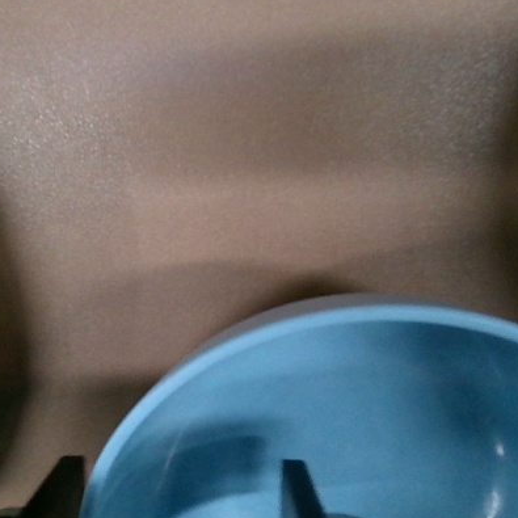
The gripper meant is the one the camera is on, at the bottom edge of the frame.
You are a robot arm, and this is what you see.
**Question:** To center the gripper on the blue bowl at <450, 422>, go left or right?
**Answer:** Right.

